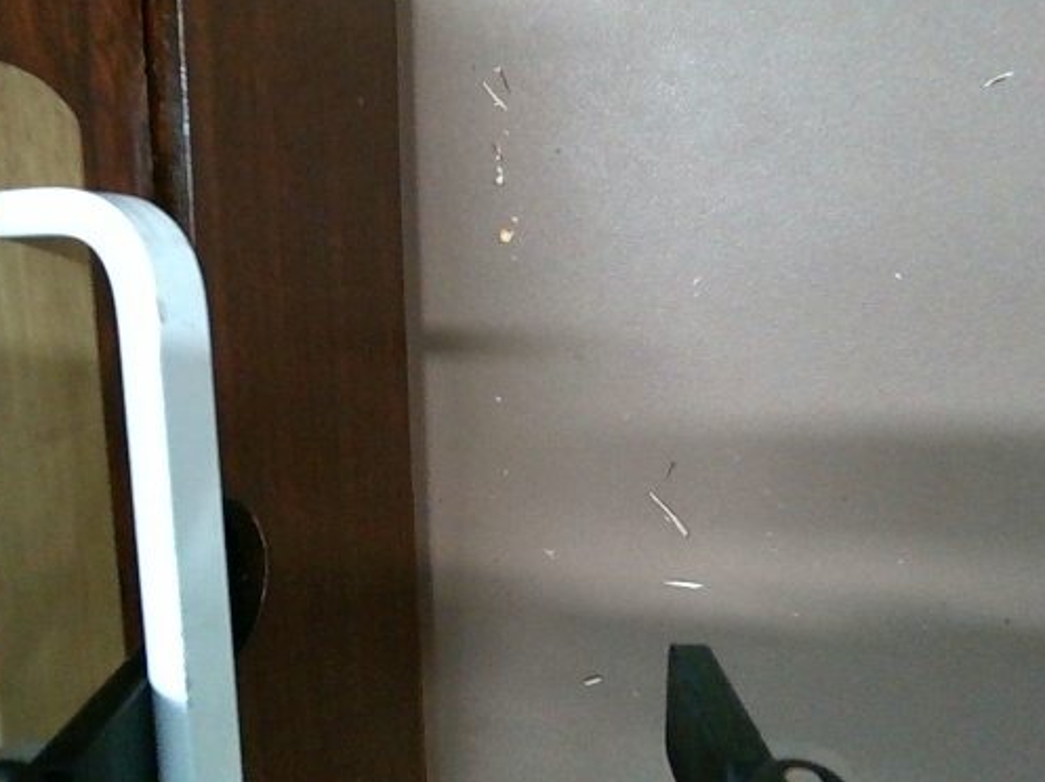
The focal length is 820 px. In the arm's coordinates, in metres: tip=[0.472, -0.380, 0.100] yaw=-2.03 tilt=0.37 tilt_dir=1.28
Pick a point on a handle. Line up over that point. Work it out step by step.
Handle: at (181, 497)
Where the gripper would land: (570, 497)
Gap right in the picture ≈ -0.022 m
Gap up in the picture ≈ 0.046 m
Picture right, in the arm's axes = (cos(yaw), sin(yaw)) = (cos(-2.03), sin(-2.03)) = (-0.443, -0.896)
Picture up, in the arm's axes = (-sin(yaw), cos(yaw)) = (0.896, -0.443)
Move = gap right × picture right + gap up × picture up = -0.022 × (-0.443, -0.896) + 0.046 × (0.896, -0.443) = (0.051, -0.001) m
New position = tip + move = (0.472, -0.380) + (0.051, -0.001) = (0.523, -0.381) m
Length of the move = √(0.051² + (-0.001)²) = 0.051 m
Already lined up (within 0.02 m)? 0.051 ≥ 0.02, so no
